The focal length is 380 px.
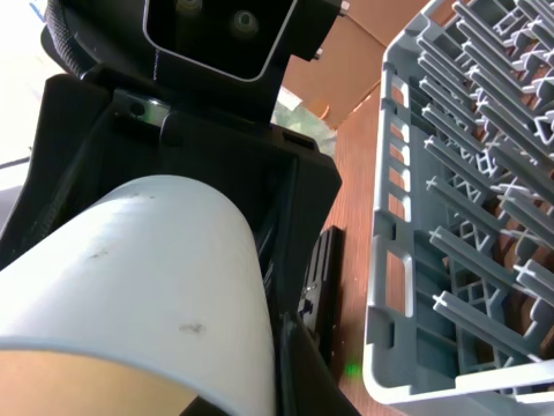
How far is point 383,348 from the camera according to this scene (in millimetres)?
260

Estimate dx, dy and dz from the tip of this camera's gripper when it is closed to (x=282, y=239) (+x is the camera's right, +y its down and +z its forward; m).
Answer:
(0.004, -0.024, 0.030)

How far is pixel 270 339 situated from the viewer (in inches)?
3.16

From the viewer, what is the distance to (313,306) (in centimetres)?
49.6

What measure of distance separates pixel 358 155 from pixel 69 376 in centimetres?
64.7

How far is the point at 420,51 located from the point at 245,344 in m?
0.539

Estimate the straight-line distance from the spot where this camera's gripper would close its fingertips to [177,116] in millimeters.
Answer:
83

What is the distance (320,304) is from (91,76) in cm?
41.3

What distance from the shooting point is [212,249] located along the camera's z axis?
8.3 cm

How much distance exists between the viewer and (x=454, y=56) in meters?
0.503

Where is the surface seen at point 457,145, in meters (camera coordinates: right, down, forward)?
(0.197, -0.068, 0.411)

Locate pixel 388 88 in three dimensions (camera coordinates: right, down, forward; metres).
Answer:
(0.140, -0.150, 0.473)

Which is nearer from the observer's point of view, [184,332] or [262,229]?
[184,332]

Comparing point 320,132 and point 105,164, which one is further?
point 320,132

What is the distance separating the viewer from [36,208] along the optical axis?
0.330ft

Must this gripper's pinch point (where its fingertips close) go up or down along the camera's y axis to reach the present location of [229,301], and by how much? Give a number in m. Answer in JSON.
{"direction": "up", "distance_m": 0.017}

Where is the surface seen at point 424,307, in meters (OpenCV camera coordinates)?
(0.118, 0.080, 0.304)

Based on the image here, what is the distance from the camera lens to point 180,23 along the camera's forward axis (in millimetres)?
125

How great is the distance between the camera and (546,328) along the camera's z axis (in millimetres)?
255

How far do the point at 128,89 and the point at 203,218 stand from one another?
74mm

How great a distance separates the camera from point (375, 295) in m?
0.282

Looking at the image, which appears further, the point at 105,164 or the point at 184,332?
the point at 105,164

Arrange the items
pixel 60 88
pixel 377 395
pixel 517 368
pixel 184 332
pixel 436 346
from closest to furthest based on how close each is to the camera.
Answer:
pixel 184 332 < pixel 60 88 < pixel 517 368 < pixel 377 395 < pixel 436 346

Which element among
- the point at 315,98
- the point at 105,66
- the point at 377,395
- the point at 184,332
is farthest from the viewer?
the point at 315,98

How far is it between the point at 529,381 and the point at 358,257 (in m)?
0.348

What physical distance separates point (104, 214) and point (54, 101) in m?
0.054

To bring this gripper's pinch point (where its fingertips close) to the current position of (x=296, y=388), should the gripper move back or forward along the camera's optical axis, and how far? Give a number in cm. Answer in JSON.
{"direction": "back", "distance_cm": 3.2}
